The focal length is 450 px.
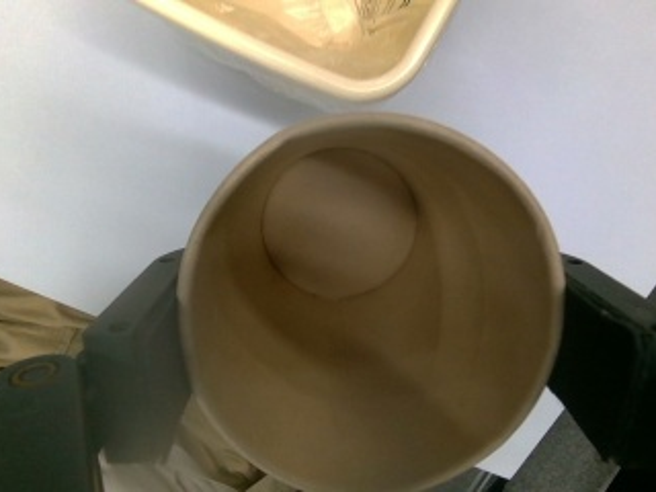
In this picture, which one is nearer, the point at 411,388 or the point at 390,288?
the point at 411,388

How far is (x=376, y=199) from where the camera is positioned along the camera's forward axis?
0.132 meters

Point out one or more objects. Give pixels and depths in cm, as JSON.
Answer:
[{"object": "cup", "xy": [372, 308], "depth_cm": 13.1}]

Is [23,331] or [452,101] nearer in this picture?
[452,101]

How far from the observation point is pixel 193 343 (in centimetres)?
7.2

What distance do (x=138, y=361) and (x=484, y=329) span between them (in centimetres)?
6.5

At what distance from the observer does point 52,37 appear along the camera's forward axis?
302mm

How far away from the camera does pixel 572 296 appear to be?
0.243 feet

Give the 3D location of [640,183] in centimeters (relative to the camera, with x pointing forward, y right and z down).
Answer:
(35.7, 25.0, -5.0)

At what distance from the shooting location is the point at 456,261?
0.102 metres

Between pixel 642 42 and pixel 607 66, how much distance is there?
0.028 meters

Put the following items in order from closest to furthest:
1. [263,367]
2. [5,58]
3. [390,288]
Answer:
1. [263,367]
2. [390,288]
3. [5,58]

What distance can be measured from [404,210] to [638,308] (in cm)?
7.2

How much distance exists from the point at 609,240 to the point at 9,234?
1.591 feet

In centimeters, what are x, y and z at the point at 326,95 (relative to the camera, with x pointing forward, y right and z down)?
(18.5, 0.0, -6.3)

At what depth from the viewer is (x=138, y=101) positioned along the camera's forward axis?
1.043ft

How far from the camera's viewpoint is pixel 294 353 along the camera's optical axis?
10.4cm

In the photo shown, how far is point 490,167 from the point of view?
6.5cm
